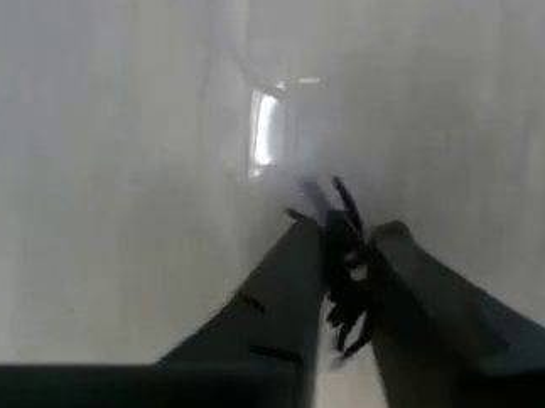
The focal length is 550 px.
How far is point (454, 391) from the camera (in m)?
0.064
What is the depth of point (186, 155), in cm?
10.0
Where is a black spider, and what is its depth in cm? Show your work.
Position in the image: (346, 253)
Edges: (347, 193), (347, 358)
Size in the image = 358 − 193 = 165 px
Real size ≈ 2.9 cm
Distance = focal length × real size / size in the image = 550 × 2.9 / 165 = 9.7 cm
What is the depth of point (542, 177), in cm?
9.4
